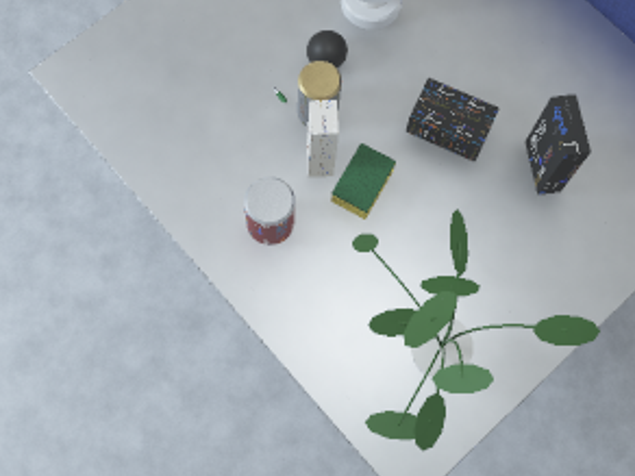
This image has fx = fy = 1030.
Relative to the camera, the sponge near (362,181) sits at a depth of 1.58 meters.
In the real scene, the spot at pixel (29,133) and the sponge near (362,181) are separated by 1.09 meters, point to point.
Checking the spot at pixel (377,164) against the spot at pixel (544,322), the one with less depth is the spot at pixel (544,322).
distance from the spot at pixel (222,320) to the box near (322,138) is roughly 0.88 meters
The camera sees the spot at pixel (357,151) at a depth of 1.60 meters.
